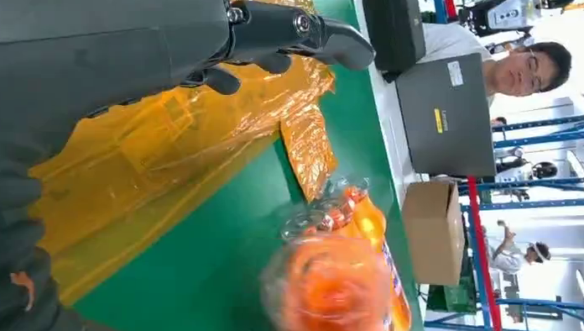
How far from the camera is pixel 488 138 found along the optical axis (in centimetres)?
93.4

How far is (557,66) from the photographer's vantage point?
1151 millimetres

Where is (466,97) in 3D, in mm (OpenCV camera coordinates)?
(452, -175, 918)

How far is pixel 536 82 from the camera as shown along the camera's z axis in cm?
117.9

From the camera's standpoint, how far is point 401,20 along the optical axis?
2.705 ft

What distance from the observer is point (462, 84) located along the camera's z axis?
0.908m

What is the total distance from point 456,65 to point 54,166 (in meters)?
0.922

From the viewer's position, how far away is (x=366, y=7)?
84.4cm

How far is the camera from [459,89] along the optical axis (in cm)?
92.0

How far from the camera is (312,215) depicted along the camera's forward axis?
45.5 cm

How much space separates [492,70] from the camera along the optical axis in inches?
48.81

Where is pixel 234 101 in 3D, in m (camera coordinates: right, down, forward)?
(-0.057, -0.064, 0.355)

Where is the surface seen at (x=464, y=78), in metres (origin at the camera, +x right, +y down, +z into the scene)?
(0.437, -0.221, 0.899)
